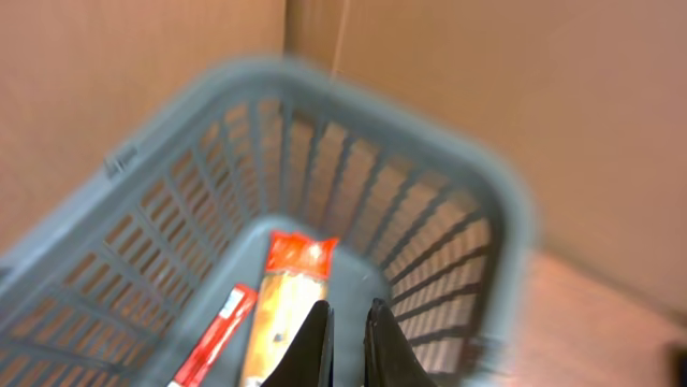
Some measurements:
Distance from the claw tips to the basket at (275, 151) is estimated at 327 millimeters.
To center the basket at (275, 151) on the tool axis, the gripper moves 80 millimeters left and 59 millimeters down.
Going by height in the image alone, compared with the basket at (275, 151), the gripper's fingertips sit lower.
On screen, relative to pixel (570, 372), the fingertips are higher.
